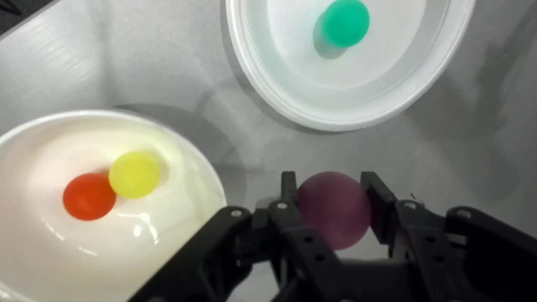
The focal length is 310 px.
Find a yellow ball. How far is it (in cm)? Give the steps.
Location: (135, 171)
Opposite edges: (134, 152), (134, 198)
Span in the image = 198 - 152 = 46 px
Real span ≈ 3.9 cm
Distance = focal length * real span / span in the image = 310 * 3.9 / 46 = 26.3 cm
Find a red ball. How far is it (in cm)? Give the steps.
Location: (88, 193)
Opposite edges: (78, 176), (98, 218)
Span in the image = sqrt((98 - 78)^2 + (218 - 176)^2) = 47 px
Real span ≈ 3.7 cm
Distance = focal length * real span / span in the image = 310 * 3.7 / 47 = 24.4 cm
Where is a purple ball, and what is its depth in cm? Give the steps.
Location: (334, 206)
Opposite edges: (308, 178), (363, 234)
Span in the image = sqrt((363 - 308)^2 + (234 - 178)^2) = 78 px
Real span ≈ 3.8 cm
Distance = focal length * real span / span in the image = 310 * 3.8 / 78 = 15.1 cm
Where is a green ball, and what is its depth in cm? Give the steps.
Location: (345, 17)
Opposite edges: (322, 23), (369, 23)
Span in the image = 369 - 322 = 47 px
Real span ≈ 3.9 cm
Distance = focal length * real span / span in the image = 310 * 3.9 / 47 = 25.7 cm
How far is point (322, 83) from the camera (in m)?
0.302
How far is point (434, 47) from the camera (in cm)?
29.5
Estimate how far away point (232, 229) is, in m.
0.110
